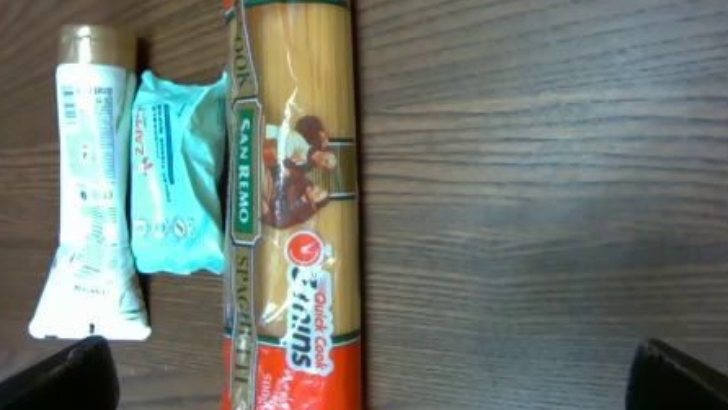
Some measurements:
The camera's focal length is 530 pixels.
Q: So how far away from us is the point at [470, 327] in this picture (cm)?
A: Looks like 28.4 centimetres.
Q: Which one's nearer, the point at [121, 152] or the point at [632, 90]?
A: Closer: the point at [632, 90]
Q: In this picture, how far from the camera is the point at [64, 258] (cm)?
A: Somewhere near 36.0 centimetres.
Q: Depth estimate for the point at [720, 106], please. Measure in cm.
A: That's 23.1 centimetres.
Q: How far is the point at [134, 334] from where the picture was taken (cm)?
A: That's 37.1 centimetres.
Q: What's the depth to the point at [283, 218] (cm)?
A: Its depth is about 28.0 centimetres.
